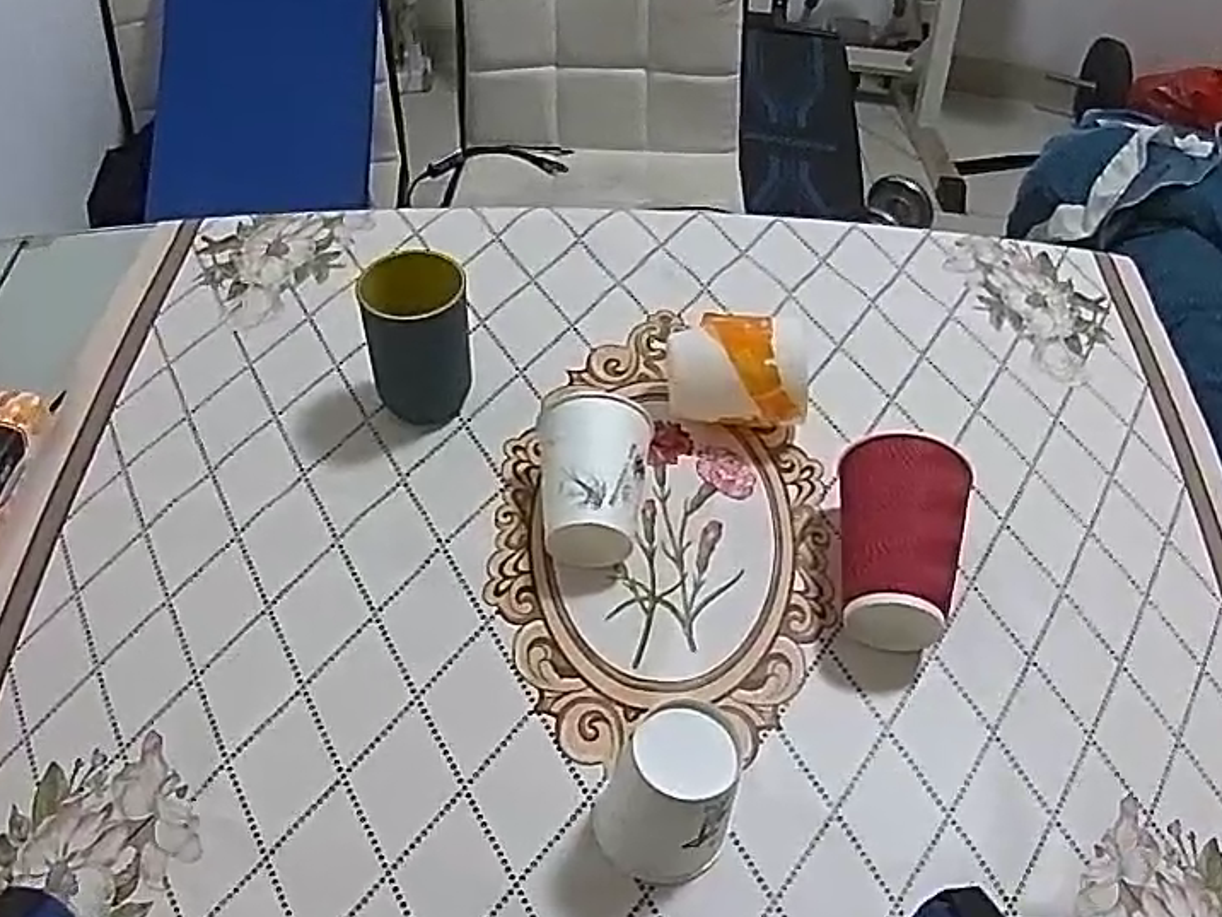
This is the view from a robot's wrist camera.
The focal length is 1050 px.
Measuring distance in pixels from the image's bottom edge, which of the dark green cup or the oval floral medallion is closer?

the oval floral medallion

To push the dark green cup closer to the oval floral medallion, which way in the camera image should the gripper shove it, left or right?

right

Does a leftward nudge carry the dark green cup away from the centre or toward the centre of the image?

away from the centre

